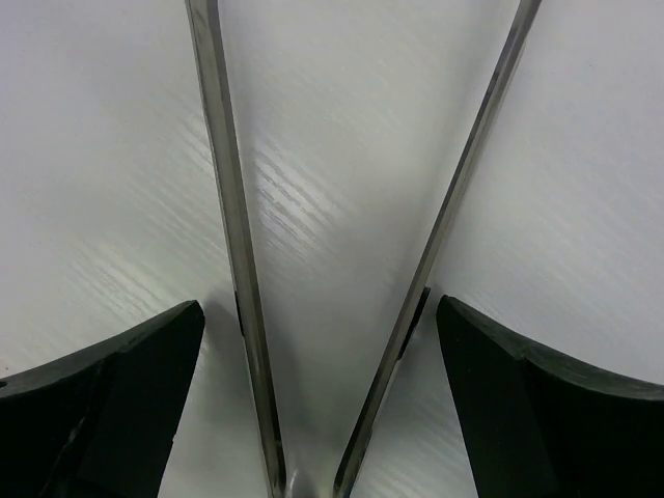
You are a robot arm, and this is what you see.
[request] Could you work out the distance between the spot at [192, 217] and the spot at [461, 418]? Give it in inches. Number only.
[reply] 4.5
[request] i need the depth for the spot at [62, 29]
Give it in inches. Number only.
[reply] 6.1
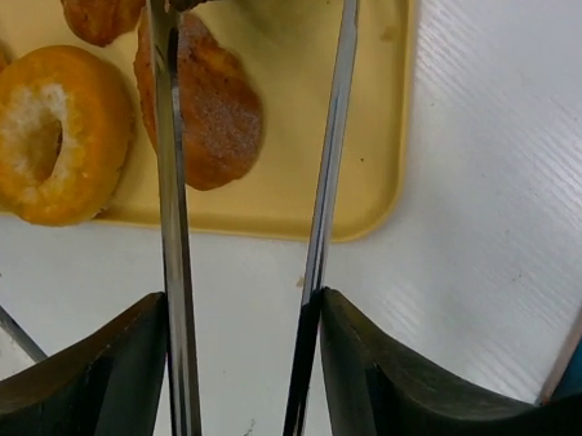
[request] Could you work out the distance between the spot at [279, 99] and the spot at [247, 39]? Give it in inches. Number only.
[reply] 1.3
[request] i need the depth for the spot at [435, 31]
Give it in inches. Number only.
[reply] 9.1
